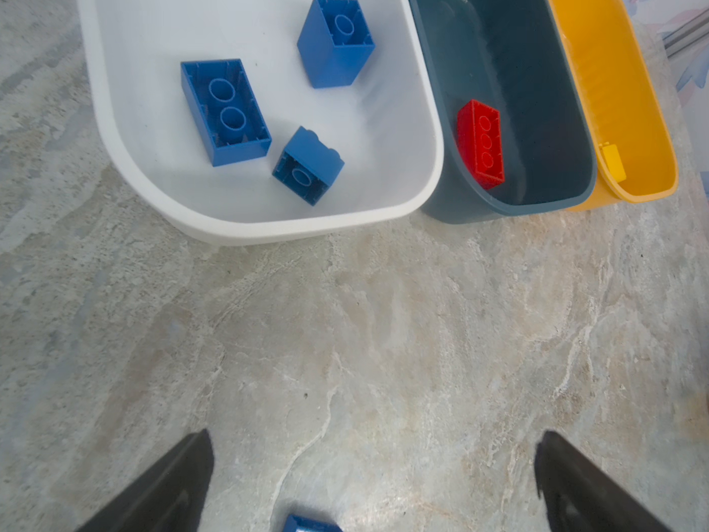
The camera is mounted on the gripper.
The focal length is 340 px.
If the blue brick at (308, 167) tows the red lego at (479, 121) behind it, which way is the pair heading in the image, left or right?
left
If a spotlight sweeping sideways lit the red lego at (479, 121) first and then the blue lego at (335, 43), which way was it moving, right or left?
left
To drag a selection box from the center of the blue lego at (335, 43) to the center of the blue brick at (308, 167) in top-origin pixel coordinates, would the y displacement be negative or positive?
positive
